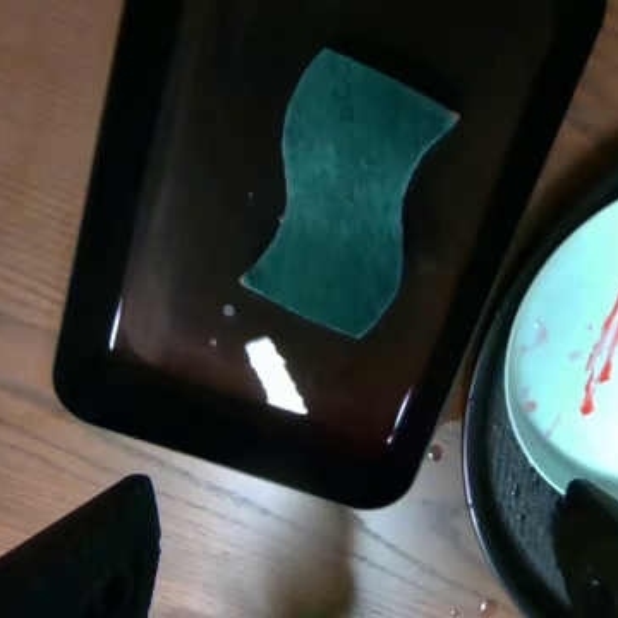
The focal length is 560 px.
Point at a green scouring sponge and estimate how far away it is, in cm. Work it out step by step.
Position in the image: (366, 126)
Edge pixels: (302, 315), (384, 76)
Span in pixels = sqrt((384 - 302)**2 + (315 - 76)**2) = 253 px
Real span ~ 11.3 cm
Depth = focal length * real span / span in pixels = 560 * 11.3 / 253 = 25.0 cm
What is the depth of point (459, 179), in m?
0.278
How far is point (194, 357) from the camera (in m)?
0.308
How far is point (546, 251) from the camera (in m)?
0.272
